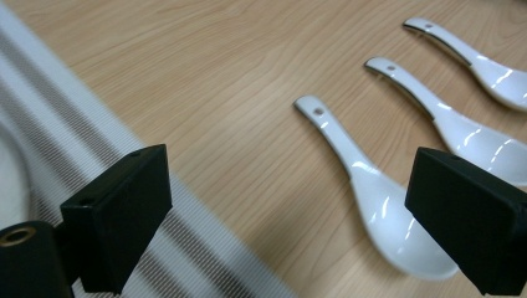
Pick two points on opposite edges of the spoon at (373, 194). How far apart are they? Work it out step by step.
True size ≈ 13.0 cm
Edges: (305, 97), (432, 279)
Size in pixels = √((432 - 305)² + (279 - 97)²) = 222 px
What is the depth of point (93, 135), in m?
0.173
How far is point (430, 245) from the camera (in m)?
0.142
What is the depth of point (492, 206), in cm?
6.4
